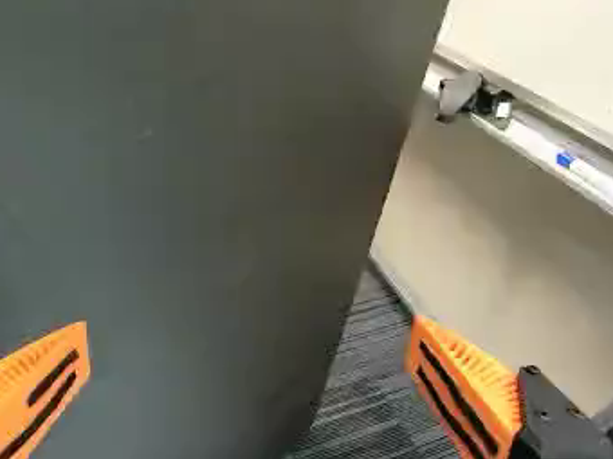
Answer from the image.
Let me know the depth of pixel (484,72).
86.5 cm from the camera.
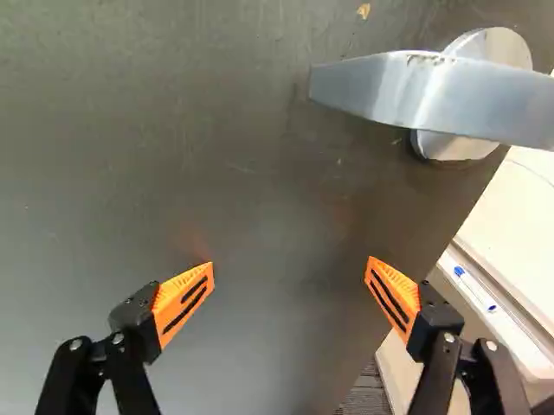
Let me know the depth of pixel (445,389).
8.1 cm from the camera.
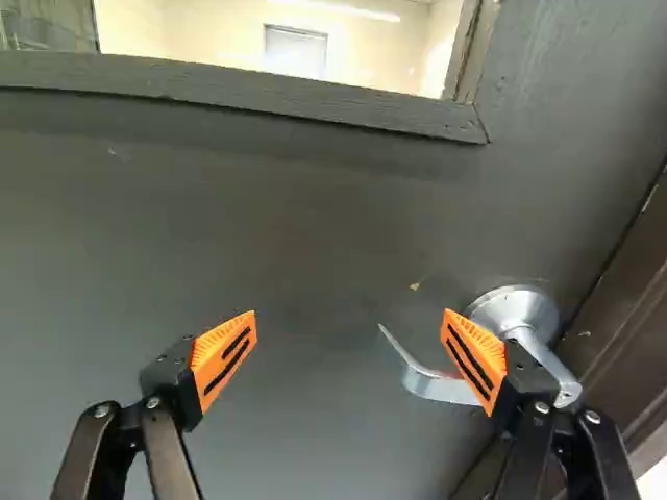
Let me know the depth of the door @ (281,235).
18.5 cm from the camera.
